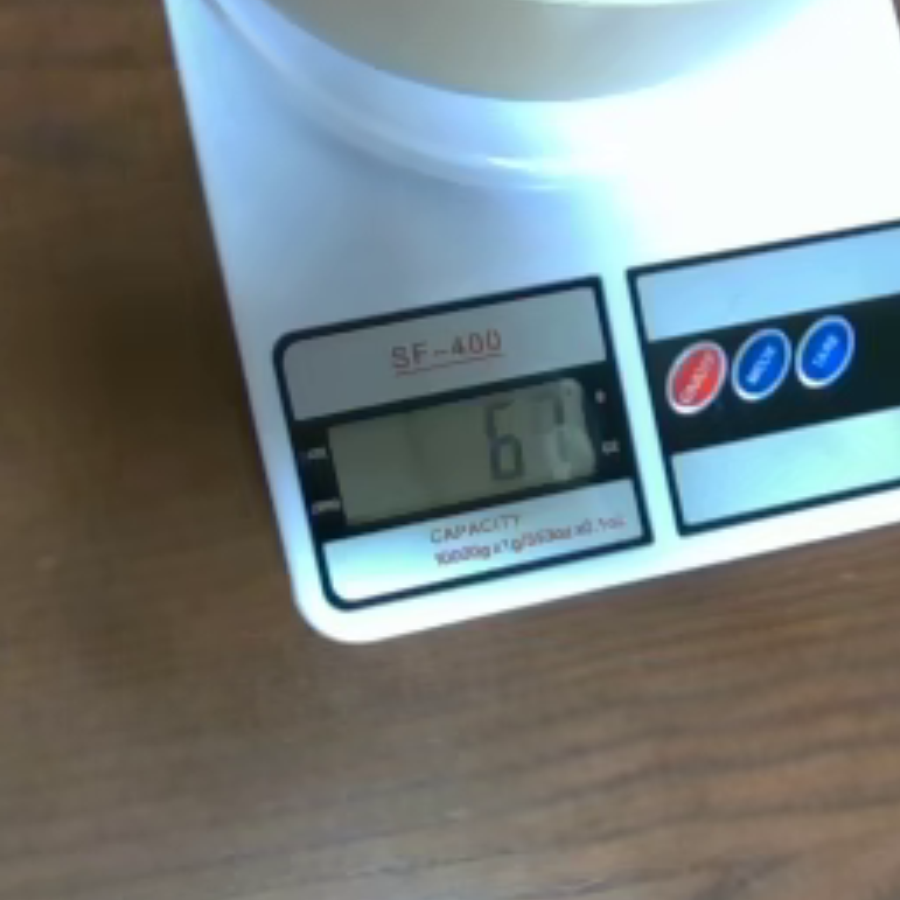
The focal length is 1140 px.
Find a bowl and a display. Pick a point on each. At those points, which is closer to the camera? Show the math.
Bowl: pixel (495, 33), depth: about 16.0 cm
Display: pixel (446, 453), depth: about 22.5 cm
Comparison: 16.0 < 22.5
Answer: bowl
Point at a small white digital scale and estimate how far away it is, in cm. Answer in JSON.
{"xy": [604, 327], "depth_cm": 23.0}
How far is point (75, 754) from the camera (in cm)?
23.0
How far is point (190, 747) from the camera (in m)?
0.23
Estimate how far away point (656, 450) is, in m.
0.23
